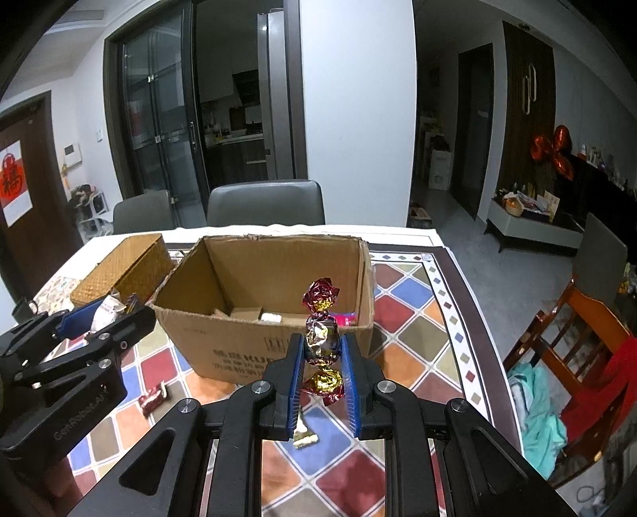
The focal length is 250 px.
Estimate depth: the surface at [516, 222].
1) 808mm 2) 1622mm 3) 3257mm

2) 1622mm

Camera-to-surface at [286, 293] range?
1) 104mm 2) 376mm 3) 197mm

2) 376mm

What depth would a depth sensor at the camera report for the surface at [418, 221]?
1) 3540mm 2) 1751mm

2) 1751mm

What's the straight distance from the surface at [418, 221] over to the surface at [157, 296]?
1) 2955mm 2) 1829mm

2) 1829mm

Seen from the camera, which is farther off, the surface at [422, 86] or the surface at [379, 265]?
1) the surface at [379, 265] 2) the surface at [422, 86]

2) the surface at [422, 86]

